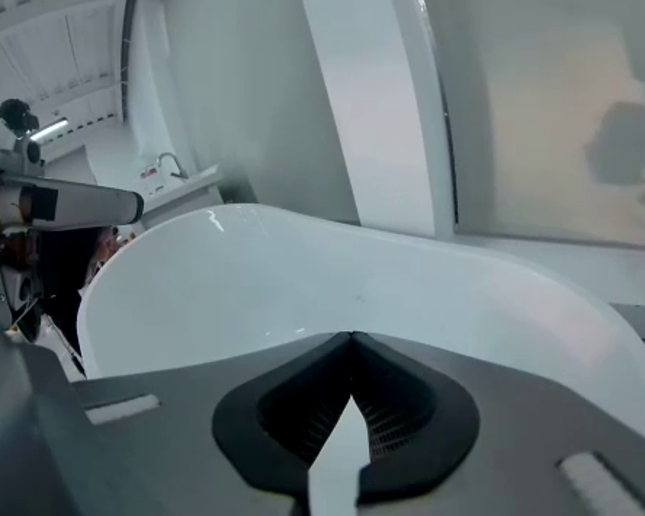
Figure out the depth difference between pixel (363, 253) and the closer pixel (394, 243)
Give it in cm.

Close to 7.5 cm.

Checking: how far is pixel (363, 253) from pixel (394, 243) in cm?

That's roughly 9.7 cm.

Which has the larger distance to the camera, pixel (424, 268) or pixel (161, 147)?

Pixel (161, 147), by depth.

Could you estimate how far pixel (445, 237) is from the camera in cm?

The depth is 49.1 cm.

